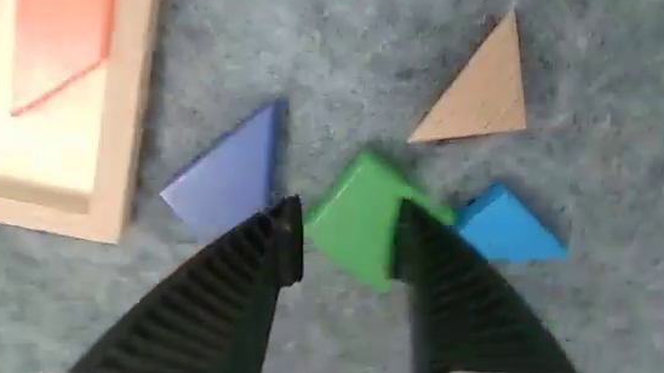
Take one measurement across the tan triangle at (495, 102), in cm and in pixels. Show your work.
Actual size ~ 2.4 cm
Edges: (459, 74), (526, 126)
Size in the image = sqrt((526 - 459)**2 + (126 - 74)**2) = 85 px
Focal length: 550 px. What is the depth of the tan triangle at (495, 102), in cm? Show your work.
Distance from the camera = focal length * actual size / size in the image = 550 * 2.4 / 85 = 15.5 cm
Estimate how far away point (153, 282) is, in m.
0.191
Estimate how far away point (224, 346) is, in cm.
8.3
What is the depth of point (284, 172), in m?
0.177
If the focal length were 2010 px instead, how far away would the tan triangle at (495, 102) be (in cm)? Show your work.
Distance from the camera = focal length * actual size / size in the image = 2010 * 2.4 / 85 = 56.8 cm
